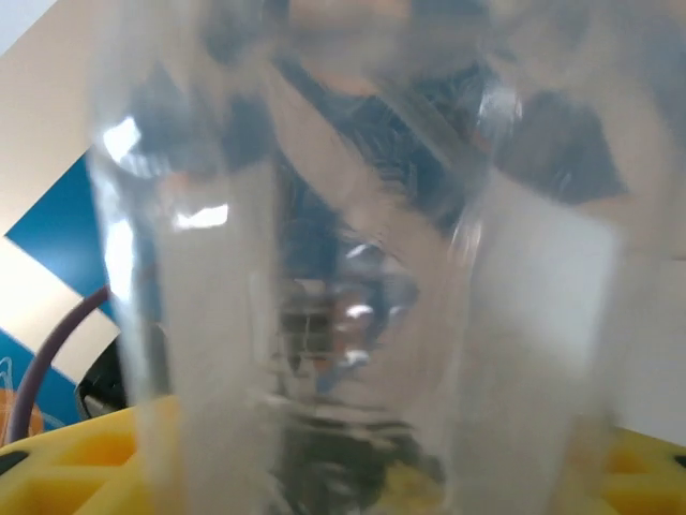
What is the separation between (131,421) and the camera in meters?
0.074

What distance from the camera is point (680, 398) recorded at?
1.469 feet

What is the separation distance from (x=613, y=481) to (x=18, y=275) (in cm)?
76.6

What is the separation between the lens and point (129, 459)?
6.4 centimetres

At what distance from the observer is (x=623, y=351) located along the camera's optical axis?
1.729 ft

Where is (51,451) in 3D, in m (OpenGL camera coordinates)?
(-0.045, -0.030, -0.064)

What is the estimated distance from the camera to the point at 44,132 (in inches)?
23.85

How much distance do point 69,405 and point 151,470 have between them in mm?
759

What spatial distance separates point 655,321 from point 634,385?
99mm

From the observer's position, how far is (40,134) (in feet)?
1.987

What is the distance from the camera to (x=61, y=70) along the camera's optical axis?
23.61 inches

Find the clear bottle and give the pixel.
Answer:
(354, 268)

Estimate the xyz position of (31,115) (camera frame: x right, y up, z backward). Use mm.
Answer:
(-447, 205, -602)

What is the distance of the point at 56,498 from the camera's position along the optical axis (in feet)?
0.198

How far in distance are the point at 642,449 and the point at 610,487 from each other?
1.3 cm
